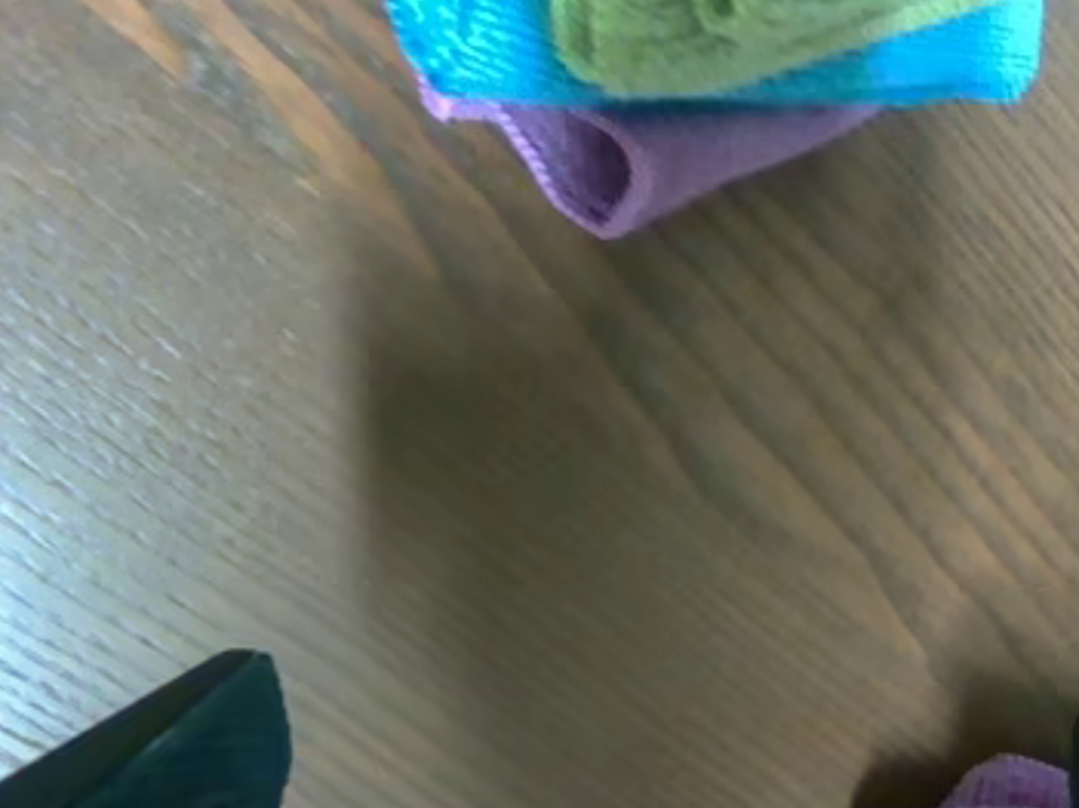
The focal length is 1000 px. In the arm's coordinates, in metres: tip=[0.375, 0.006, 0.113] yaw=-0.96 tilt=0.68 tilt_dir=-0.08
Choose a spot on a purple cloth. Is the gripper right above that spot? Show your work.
Purple cloth: at (634, 161)
Spot straight below the gripper: (390, 541)
Gap right in the image ≈ 0.036 m
Gap up in the image ≈ 0.075 m
Image right, in the arm's axes = (cos(yaw), sin(yaw)) = (cos(-0.96), sin(-0.96)) = (0.574, -0.819)
Image up, in the arm's axes = (-sin(yaw), cos(yaw)) = (0.819, 0.574)
Move = gap right × image right + gap up × image up = 0.036 × (0.574, -0.819) + 0.075 × (0.819, 0.574) = (0.082, 0.014) m
Goal = tip + move = (0.375, 0.006) + (0.082, 0.014) = (0.457, 0.020) m
Distance to move = √(0.082² + 0.014²) = 0.083 m
Lined up (within 0.02 m)? 0.083 ≥ 0.02, so no
